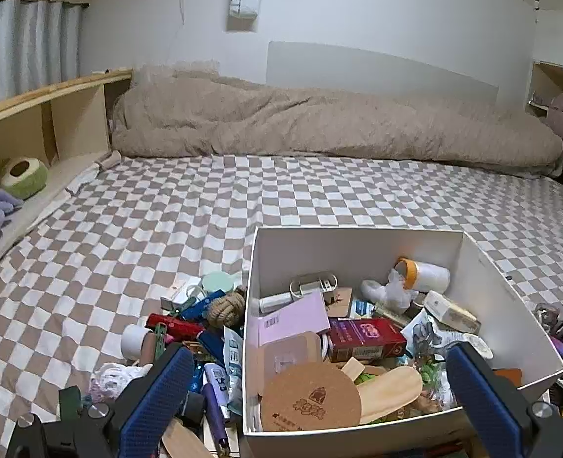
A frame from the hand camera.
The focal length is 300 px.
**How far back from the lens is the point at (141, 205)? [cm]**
66.1cm

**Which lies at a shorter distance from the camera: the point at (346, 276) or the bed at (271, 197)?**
the point at (346, 276)

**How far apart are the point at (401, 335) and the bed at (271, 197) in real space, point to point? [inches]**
18.7in

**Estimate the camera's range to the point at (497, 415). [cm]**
5.6cm

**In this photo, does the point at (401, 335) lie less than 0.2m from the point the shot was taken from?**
no

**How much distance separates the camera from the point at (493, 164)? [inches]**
38.3in

